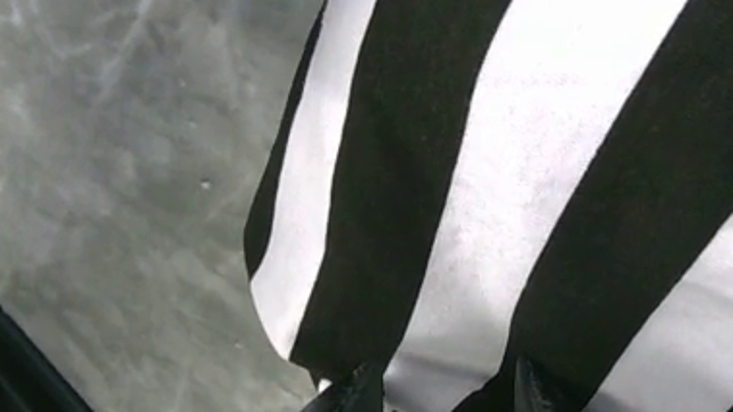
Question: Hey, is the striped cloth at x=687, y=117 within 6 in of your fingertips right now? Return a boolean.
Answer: true

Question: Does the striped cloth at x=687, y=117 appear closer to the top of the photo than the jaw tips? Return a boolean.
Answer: true

